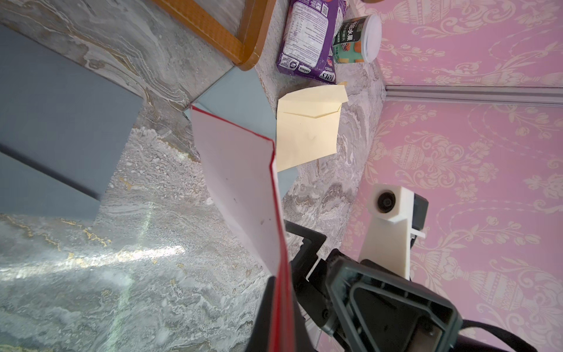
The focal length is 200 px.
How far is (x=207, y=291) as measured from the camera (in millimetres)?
293

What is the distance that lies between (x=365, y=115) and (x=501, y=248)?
0.487 meters

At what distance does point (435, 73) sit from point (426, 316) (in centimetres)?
69.1

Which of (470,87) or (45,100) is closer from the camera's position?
(45,100)

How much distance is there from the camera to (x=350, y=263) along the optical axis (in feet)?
0.340

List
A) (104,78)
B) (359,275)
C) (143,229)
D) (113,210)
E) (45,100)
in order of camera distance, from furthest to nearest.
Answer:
(143,229)
(113,210)
(104,78)
(45,100)
(359,275)

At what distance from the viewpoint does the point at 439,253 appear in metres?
0.596

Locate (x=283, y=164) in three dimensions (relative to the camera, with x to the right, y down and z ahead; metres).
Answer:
(0.008, -0.015, 0.353)

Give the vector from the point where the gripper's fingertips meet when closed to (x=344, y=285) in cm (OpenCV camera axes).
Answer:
(3.4, 0.4, 0.7)

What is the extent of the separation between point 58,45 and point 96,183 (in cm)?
9.8

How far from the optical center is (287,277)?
0.087 m

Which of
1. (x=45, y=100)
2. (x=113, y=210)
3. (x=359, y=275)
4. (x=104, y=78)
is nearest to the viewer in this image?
(x=359, y=275)

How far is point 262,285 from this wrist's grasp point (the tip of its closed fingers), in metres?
0.344

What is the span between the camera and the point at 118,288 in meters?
0.202

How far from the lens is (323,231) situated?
0.562 metres

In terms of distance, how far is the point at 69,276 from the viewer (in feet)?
0.565

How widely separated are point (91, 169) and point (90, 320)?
141mm

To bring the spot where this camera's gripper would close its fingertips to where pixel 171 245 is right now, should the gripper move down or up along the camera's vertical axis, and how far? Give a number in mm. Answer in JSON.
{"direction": "down", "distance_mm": 30}

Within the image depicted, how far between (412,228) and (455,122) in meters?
0.641

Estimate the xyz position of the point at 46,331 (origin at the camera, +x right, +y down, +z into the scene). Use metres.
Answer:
(-0.200, 0.127, 0.169)

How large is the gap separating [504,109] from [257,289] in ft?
2.597

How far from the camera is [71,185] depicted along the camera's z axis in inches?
6.24

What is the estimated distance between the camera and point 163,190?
21.3 cm

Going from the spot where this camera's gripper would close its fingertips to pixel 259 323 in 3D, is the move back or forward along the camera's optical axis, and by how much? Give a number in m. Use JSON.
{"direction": "back", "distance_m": 0.029}

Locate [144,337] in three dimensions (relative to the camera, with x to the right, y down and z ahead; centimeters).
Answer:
(-16.2, 18.5, 23.6)

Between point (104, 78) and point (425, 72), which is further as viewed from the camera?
point (425, 72)

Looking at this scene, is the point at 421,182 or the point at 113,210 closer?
the point at 113,210
